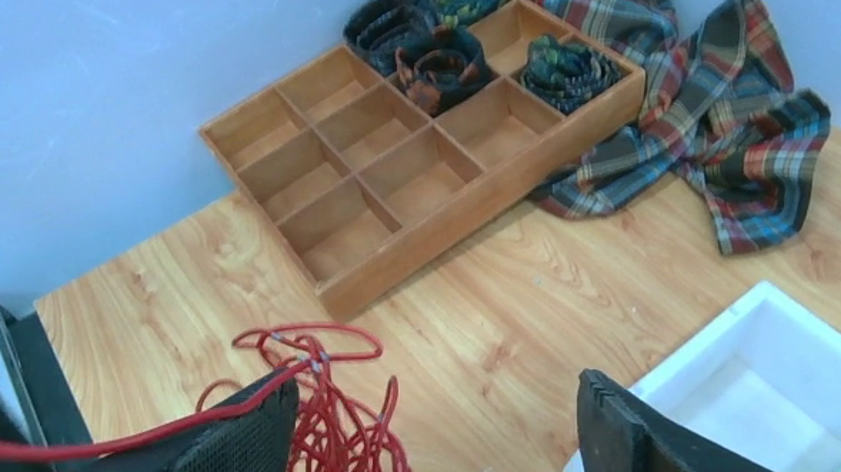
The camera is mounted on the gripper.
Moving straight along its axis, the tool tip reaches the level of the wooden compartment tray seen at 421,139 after 39.0 cm.
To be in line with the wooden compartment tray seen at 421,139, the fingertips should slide 3.2 cm left.
